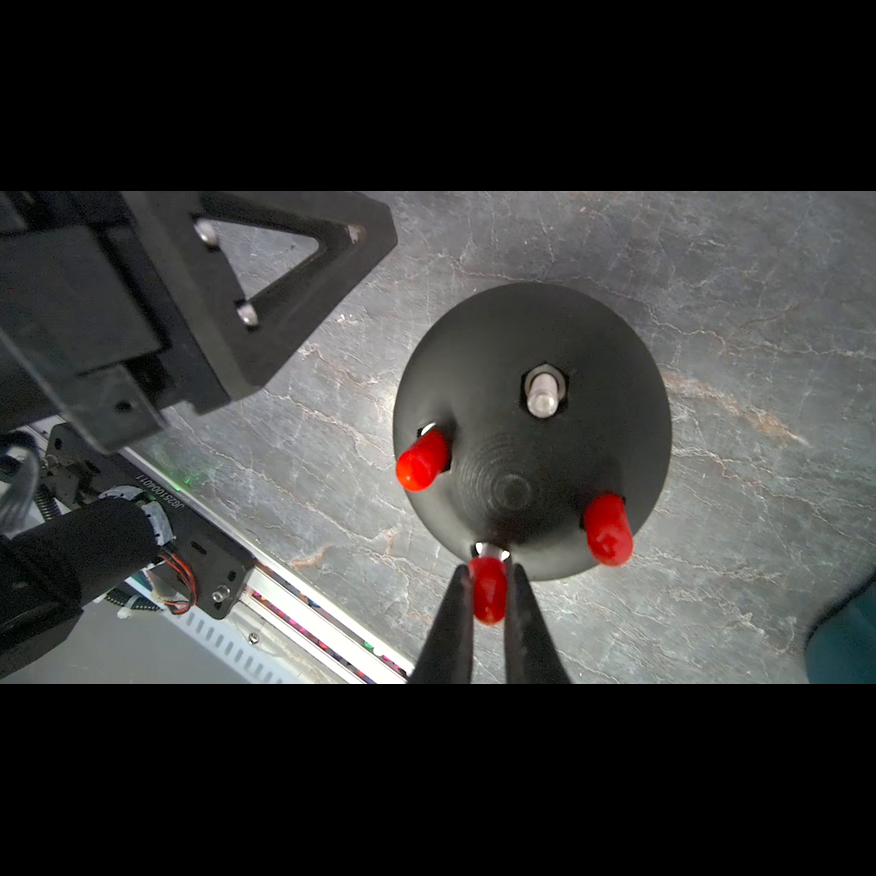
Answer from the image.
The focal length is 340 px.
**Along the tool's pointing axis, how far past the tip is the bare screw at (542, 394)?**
2.2cm

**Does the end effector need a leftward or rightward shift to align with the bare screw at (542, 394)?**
Right

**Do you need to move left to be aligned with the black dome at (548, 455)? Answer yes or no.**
No

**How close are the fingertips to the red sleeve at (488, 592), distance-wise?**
0.7cm

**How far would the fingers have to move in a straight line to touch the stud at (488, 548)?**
1.1cm

